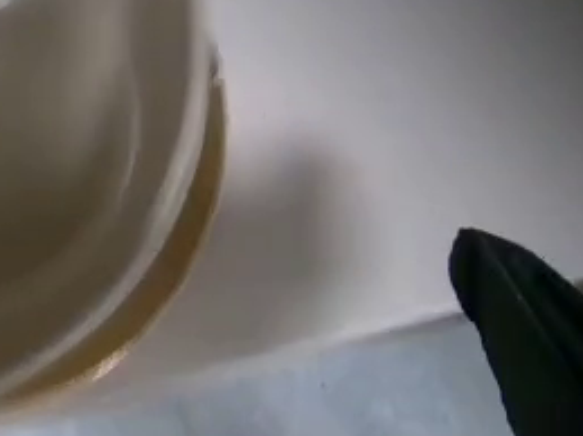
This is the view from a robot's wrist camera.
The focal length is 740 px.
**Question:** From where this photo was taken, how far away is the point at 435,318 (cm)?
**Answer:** Approximately 20.2 centimetres.

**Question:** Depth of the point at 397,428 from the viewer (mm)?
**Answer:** The depth is 566 millimetres.

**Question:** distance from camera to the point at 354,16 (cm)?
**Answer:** Roughly 22.4 centimetres from the viewpoint.

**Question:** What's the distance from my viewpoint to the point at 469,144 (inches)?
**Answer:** Estimated at 8.3 inches.

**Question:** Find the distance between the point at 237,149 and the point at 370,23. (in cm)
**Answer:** About 5.1 centimetres apart.

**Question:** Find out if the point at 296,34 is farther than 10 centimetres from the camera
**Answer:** Yes

